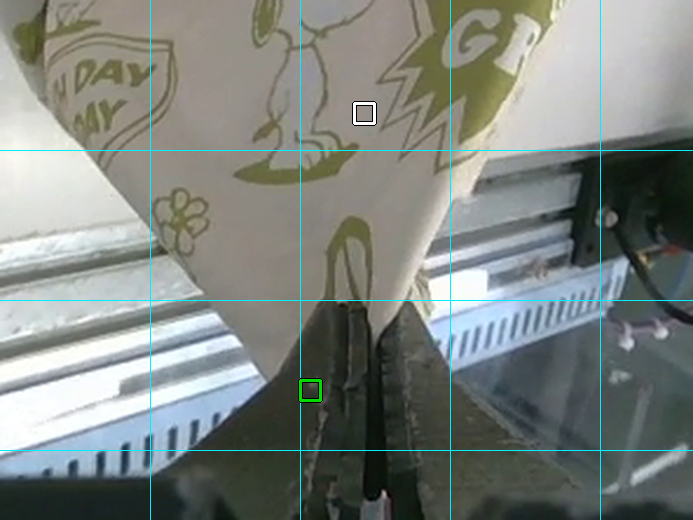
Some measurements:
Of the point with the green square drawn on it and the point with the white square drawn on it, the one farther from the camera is the point with the white square drawn on it.
